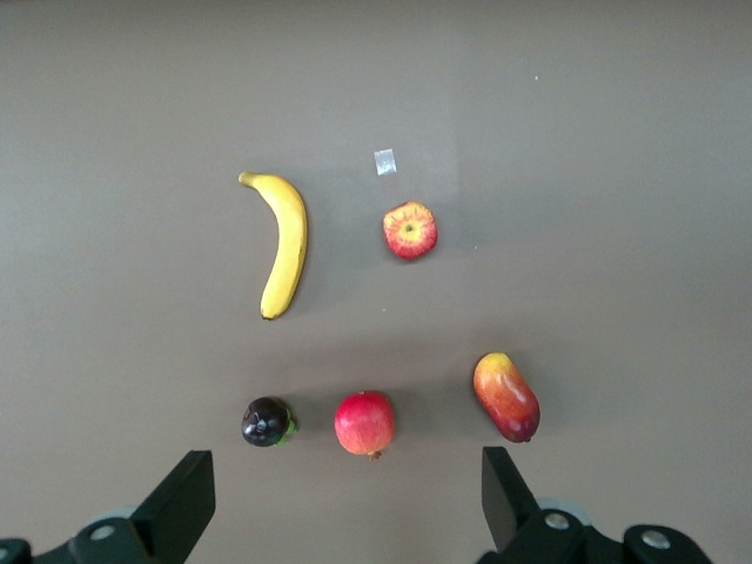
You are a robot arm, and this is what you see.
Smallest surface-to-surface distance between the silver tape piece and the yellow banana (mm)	101 millimeters
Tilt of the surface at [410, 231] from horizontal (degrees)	6 degrees
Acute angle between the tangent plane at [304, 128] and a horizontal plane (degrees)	0 degrees
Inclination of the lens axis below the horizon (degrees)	84 degrees
